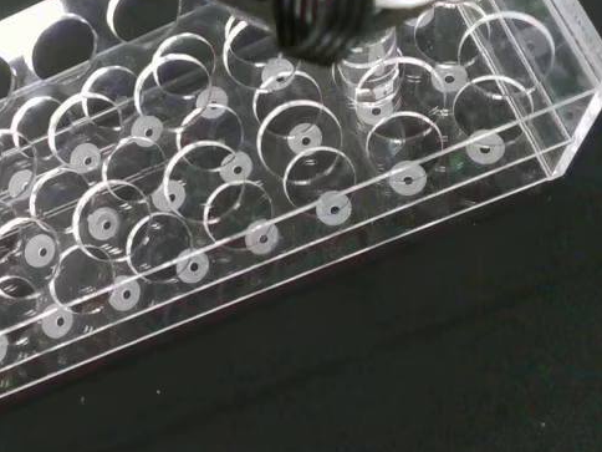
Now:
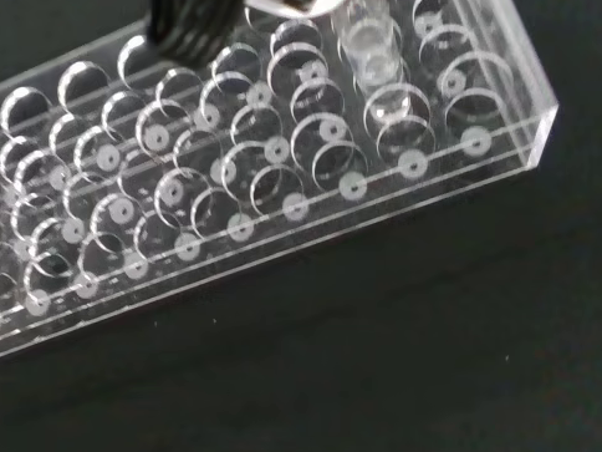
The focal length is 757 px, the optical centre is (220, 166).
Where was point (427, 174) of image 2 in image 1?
[425, 190]
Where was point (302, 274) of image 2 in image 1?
[273, 322]
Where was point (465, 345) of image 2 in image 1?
[487, 408]
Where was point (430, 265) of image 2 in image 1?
[436, 305]
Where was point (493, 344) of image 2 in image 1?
[522, 405]
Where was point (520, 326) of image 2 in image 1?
[555, 381]
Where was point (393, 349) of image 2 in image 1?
[394, 417]
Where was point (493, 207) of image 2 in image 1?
[510, 228]
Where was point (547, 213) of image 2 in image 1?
[579, 234]
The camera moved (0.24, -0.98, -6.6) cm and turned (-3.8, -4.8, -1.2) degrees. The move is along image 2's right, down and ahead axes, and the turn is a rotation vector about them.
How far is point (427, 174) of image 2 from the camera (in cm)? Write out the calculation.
Match in image 1: (425, 190)
Lens distortion: small
With the camera's turn undone = (425, 190) rotated by (3.8, 4.8, 1.2) degrees = (495, 145)
Shift in x = 495 - 427 = 68 px
Pixels from centre = 495 - 220 = 275 px
Depth = (focal length * move right - pixels from centre * move ahead) / shift = (757 * 0.24 - 275 * (-6.6)) / 68 = (181.68 - (-1815)) / 68 = 1996.68 / 68 = 29.4 cm
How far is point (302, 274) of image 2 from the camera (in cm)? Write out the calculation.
Match in image 1: (273, 322)
Lens distortion: small
With the camera's turn undone = (273, 322) rotated by (3.8, 4.8, 1.2) degrees = (334, 273)
Shift in x = 334 - 302 = 32 px
Pixels from centre = 334 - 220 = 114 px
Depth = (focal length * move right - pixels from centre * move ahead) / shift = (757 * 0.24 - 114 * (-6.6)) / 32 = (181.68 - (-752.4)) / 32 = 934.08 / 32 = 29.2 cm
